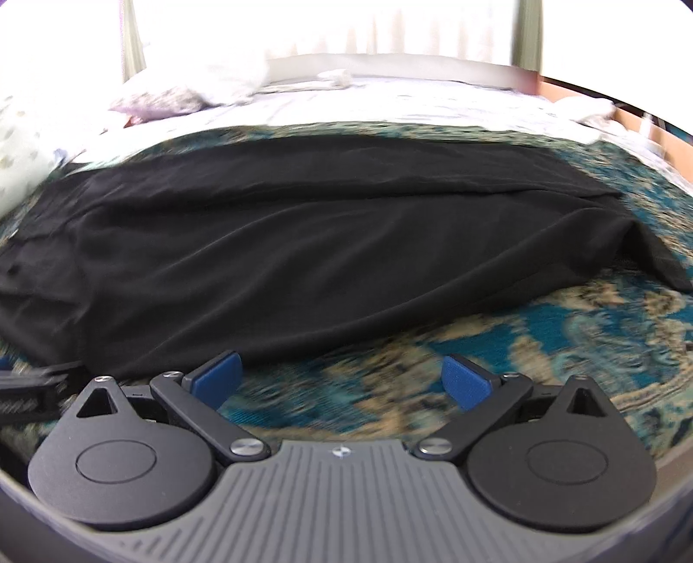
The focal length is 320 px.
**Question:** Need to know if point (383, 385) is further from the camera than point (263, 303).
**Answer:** no

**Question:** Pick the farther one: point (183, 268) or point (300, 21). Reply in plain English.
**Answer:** Point (300, 21) is farther.

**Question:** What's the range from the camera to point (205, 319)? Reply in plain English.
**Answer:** 19.3 centimetres, roughly.

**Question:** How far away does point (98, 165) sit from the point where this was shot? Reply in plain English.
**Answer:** The depth is 58.4 centimetres.

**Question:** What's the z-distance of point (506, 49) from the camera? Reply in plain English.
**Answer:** Looks like 126.6 centimetres.

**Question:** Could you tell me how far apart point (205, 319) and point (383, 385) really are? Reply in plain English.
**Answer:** 11.7 centimetres

